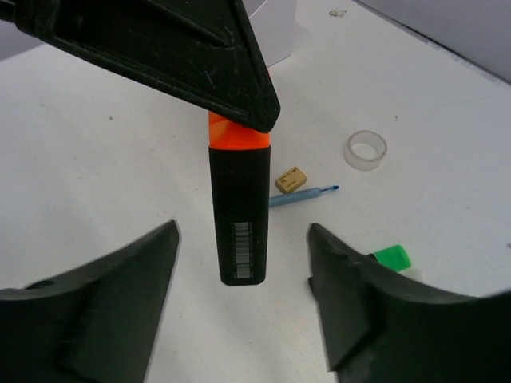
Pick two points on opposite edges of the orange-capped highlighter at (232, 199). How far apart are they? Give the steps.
Real size ≈ 2.3 cm
Edges: (212, 199), (268, 199)
Size in the image = 268 - 212 = 56 px
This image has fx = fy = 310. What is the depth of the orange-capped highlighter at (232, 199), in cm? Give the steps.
Depth = focal length * real size / size in the image = 310 * 2.3 / 56 = 12.7 cm
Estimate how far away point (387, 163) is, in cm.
39.5
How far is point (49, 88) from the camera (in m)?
0.496
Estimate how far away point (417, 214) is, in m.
0.358
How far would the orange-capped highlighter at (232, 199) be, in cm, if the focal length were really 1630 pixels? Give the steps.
Depth = focal length * real size / size in the image = 1630 * 2.3 / 56 = 66.9 cm
